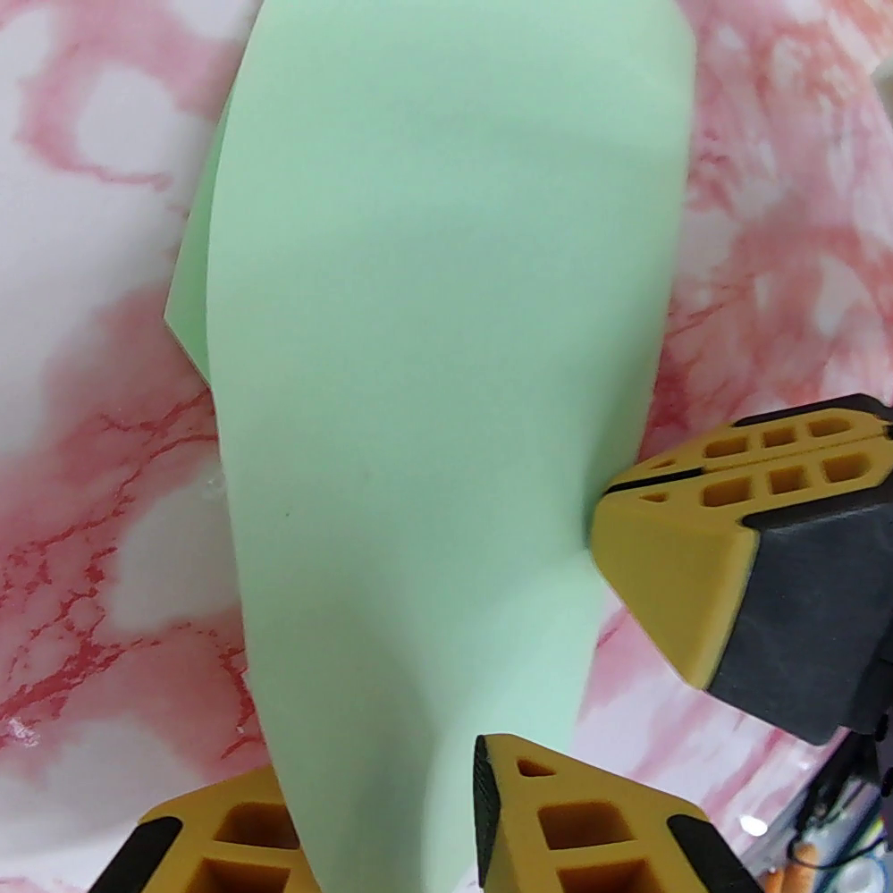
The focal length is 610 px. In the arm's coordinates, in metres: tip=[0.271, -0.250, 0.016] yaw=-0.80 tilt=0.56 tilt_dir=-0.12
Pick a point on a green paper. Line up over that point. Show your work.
Green paper: pixel (450, 186)
Going straight down, the gripper lands at: (373, 724)
Error right in the image ~ 0.015 m
Error up in the image ~ 0.091 m
Image right, in the arm's axes = (cos(yaw), sin(yaw)) = (cos(-0.80), sin(-0.80)) = (0.697, -0.717)
Image up, in the arm's axes = (-sin(yaw), cos(yaw)) = (0.717, 0.697)
Move = error right * image right + error up * image up = 0.015 * (0.697, -0.717) + 0.091 * (0.717, 0.697) = (0.076, 0.053) m
Target = tip + move = (0.271, -0.250) + (0.076, 0.053) = (0.347, -0.197) m
Length of the move = sqrt(0.076**2 + 0.053**2) = 0.093 m
Lined up already (within 0.02 m)? 0.093 >= 0.02, so no
